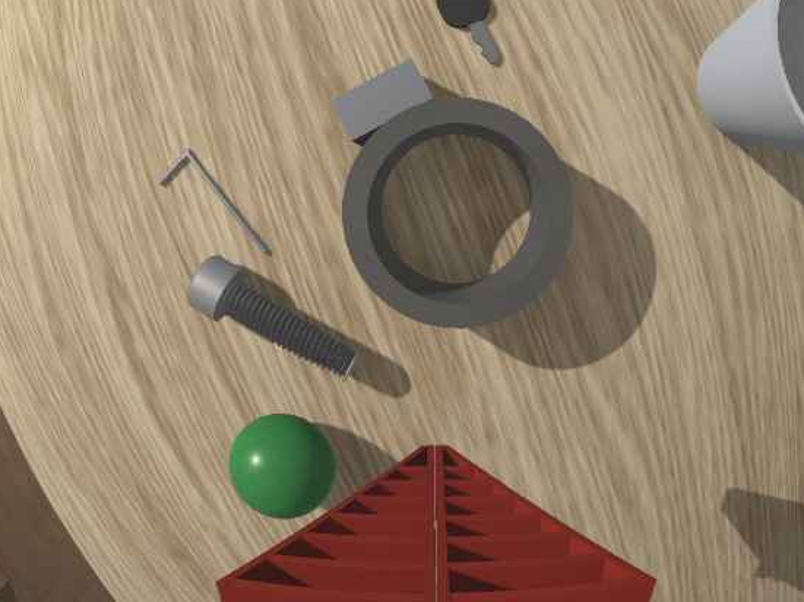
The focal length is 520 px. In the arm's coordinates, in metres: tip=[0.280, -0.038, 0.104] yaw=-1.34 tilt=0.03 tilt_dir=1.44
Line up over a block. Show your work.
Block: at (380, 100)
Going straight down, the gripper lands at: (441, 324)
Error right in the image ~ -0.026 m
Error up in the image ~ 0.111 m
Image right, in the arm's axes = (cos(yaw), sin(yaw)) = (cos(-1.34), sin(-1.34)) = (0.229, -0.973)
Image up, in the arm's axes = (-sin(yaw), cos(yaw)) = (0.973, 0.229)
Move = error right * image right + error up * image up = -0.026 * (0.229, -0.973) + 0.111 * (0.973, 0.229) = (0.102, 0.051) m
Goal = tip + move = (0.280, -0.038) + (0.102, 0.051) = (0.382, 0.013) m
Distance to move = sqrt(0.102**2 + 0.051**2) = 0.114 m
Lined up before the move (within 0.02 m)? 0.114 >= 0.02, so no
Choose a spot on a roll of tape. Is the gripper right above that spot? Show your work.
Roll of tape: at (491, 288)
Going straight down, the gripper lands at: (441, 324)
Error right in the image ~ 0.023 m
Error up in the image ~ 0.025 m
Image right, in the arm's axes = (cos(yaw), sin(yaw)) = (cos(-1.34), sin(-1.34)) = (0.229, -0.973)
Image up, in the arm's axes = (-sin(yaw), cos(yaw)) = (0.973, 0.229)
Move = error right * image right + error up * image up = 0.023 * (0.229, -0.973) + 0.025 * (0.973, 0.229) = (0.030, -0.017) m
Goal = tip + move = (0.280, -0.038) + (0.030, -0.017) = (0.310, -0.055) m
Distance to move = sqrt(0.030**2 + (-0.017)**2) = 0.034 m
Lined up (within 0.02 m)? 0.034 >= 0.02, so no
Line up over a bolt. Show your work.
Bolt: at (262, 316)
Going straight down, the gripper lands at: (441, 324)
Error right in the image ~ -0.088 m
Error up in the image ~ 0.009 m
Image right, in the arm's axes = (cos(yaw), sin(yaw)) = (cos(-1.34), sin(-1.34)) = (0.229, -0.973)
Image up, in the arm's axes = (-sin(yaw), cos(yaw)) = (0.973, 0.229)
Move = error right * image right + error up * image up = -0.088 * (0.229, -0.973) + 0.009 * (0.973, 0.229) = (-0.011, 0.088) m
Goal = tip + move = (0.280, -0.038) + (-0.011, 0.088) = (0.269, 0.050) m
Distance to move = sqrt((-0.011)**2 + 0.088**2) = 0.089 m
Lined up before the move (within 0.02 m)? 0.089 >= 0.02, so no
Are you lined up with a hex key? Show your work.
Hex key: at (217, 192)
Going straight down, the gripper lands at: (441, 324)
Error right in the image ~ -0.119 m
Error up in the image ~ 0.071 m
Image right, in the arm's axes = (cos(yaw), sin(yaw)) = (cos(-1.34), sin(-1.34)) = (0.229, -0.973)
Image up, in the arm's axes = (-sin(yaw), cos(yaw)) = (0.973, 0.229)
Move = error right * image right + error up * image up = -0.119 * (0.229, -0.973) + 0.071 * (0.973, 0.229) = (0.042, 0.132) m
Goal = tip + move = (0.280, -0.038) + (0.042, 0.132) = (0.322, 0.094) m
Distance to move = sqrt(0.042**2 + 0.132**2) = 0.139 m
Lined up (within 0.02 m)? 0.139 >= 0.02, so no
